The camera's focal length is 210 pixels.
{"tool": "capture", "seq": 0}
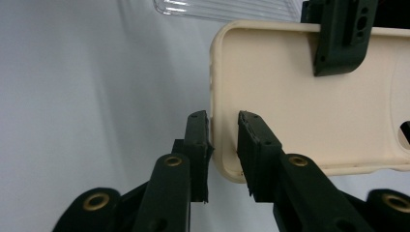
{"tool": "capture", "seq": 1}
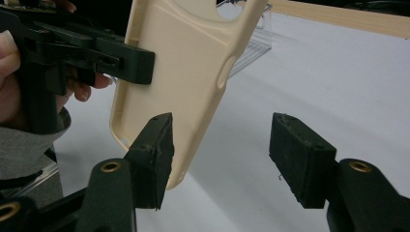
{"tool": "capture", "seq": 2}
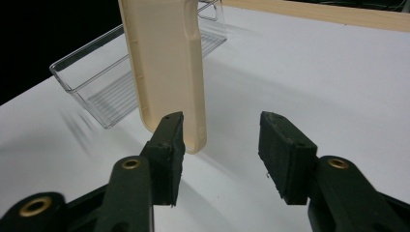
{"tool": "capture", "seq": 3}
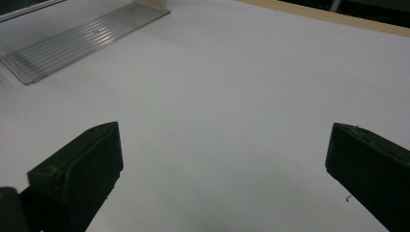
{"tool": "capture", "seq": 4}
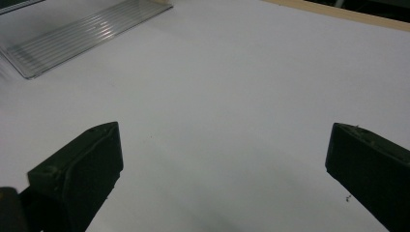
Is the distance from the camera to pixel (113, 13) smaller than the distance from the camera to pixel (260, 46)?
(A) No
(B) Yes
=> (A) No
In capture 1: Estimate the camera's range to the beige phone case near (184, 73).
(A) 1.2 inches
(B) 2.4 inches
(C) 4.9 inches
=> (C) 4.9 inches
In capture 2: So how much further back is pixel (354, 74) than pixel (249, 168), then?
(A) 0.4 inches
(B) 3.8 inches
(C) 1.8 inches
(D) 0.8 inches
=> (C) 1.8 inches
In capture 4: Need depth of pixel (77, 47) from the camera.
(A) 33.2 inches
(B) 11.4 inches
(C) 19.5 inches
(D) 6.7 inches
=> (B) 11.4 inches
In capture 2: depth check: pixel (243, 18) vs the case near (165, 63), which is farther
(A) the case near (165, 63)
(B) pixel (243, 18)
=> (B) pixel (243, 18)
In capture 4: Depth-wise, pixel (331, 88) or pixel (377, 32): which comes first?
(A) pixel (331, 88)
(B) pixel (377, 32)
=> (A) pixel (331, 88)
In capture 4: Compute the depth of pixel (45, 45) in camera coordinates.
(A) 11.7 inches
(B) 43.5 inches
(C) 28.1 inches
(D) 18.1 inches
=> (A) 11.7 inches
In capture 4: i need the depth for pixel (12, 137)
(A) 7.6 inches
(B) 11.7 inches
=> (A) 7.6 inches
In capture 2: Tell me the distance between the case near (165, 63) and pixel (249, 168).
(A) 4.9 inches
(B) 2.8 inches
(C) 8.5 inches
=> (A) 4.9 inches
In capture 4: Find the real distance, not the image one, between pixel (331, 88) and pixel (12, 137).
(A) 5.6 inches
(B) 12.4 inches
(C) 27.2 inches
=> (B) 12.4 inches
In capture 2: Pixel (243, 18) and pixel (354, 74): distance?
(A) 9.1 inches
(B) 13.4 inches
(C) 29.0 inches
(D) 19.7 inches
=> (A) 9.1 inches
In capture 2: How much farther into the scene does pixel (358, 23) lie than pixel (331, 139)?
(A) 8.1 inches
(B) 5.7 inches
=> (B) 5.7 inches
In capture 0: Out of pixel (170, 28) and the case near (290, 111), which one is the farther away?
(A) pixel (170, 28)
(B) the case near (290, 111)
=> (A) pixel (170, 28)
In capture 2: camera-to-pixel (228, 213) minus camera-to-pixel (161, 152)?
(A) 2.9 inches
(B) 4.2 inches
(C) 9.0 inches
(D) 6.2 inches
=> (B) 4.2 inches
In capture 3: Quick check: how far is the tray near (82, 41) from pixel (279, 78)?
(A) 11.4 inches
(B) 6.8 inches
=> (A) 11.4 inches
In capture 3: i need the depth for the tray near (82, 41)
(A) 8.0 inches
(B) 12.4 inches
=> (B) 12.4 inches
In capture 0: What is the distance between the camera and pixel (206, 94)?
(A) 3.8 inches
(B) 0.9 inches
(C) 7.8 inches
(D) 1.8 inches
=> (C) 7.8 inches
